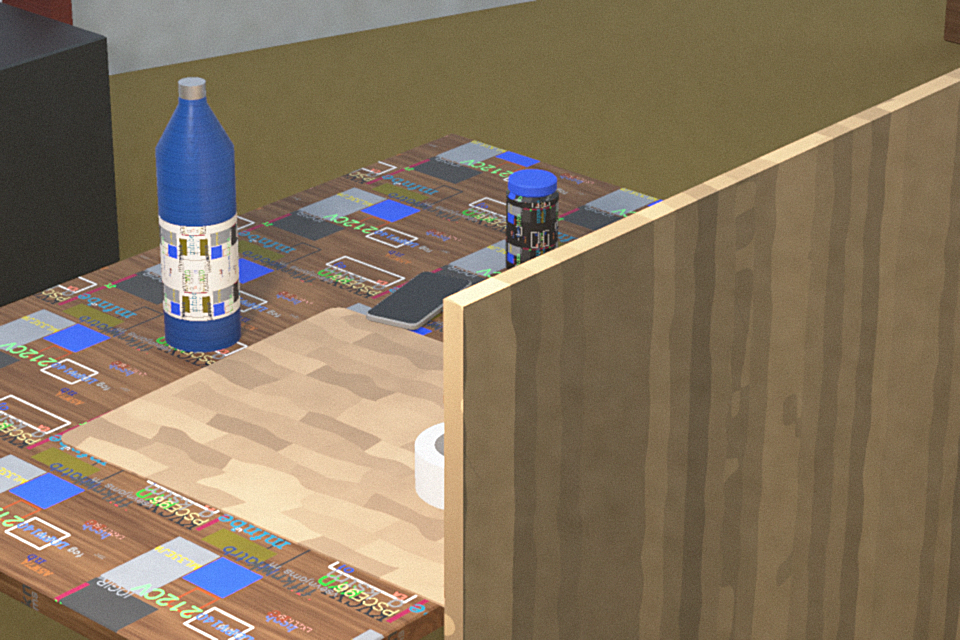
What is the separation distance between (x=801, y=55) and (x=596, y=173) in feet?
2.910

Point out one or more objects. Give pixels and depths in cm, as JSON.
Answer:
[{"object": "phone", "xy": [417, 300], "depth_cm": 310.5}]

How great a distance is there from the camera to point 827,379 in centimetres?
241.4

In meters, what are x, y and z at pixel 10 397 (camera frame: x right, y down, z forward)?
(-0.517, 0.085, 2.890)

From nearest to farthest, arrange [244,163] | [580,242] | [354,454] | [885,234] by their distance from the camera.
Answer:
[580,242] < [885,234] < [354,454] < [244,163]

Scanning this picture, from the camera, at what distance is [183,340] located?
2995 millimetres

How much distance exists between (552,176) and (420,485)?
0.622 m

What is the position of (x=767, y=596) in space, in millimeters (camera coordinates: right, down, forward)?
(268, 257, 2443)

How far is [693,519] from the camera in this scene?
230.7 centimetres

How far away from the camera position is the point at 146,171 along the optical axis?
17.287ft

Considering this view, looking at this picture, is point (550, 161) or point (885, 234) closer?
point (885, 234)

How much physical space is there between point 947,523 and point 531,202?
0.715m

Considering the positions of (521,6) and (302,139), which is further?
(521,6)

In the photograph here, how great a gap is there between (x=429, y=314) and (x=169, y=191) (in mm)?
350

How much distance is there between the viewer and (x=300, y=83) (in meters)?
5.754

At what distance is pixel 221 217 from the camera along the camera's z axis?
115.76 inches

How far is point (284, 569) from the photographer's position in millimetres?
2549

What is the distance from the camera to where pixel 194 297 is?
116.85 inches
